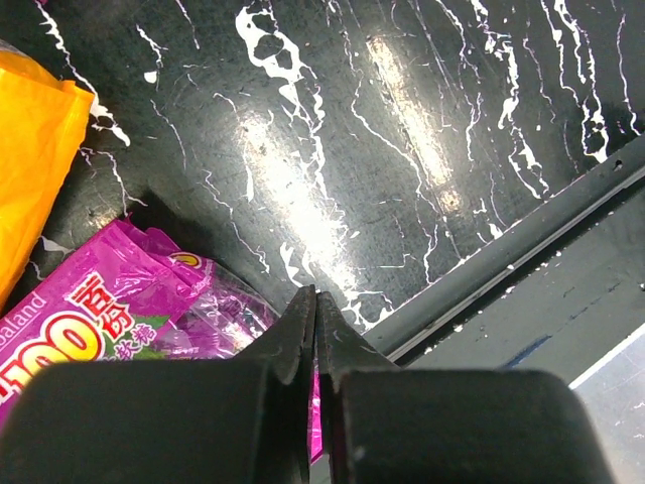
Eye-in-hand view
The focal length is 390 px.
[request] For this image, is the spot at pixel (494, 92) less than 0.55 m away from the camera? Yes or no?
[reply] Yes
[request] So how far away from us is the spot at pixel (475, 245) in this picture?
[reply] Roughly 0.278 m
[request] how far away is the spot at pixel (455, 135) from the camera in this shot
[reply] Roughly 0.253 m
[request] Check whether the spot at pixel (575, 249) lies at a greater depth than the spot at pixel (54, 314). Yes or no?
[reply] Yes
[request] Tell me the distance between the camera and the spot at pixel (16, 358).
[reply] Roughly 0.168 m
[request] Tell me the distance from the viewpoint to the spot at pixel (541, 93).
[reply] Roughly 0.266 m
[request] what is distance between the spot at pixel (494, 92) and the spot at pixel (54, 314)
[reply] Roughly 0.276 m
